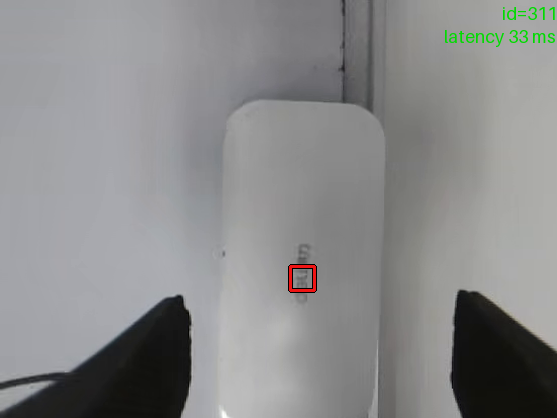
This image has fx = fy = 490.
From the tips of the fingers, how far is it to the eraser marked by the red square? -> around 7.5cm
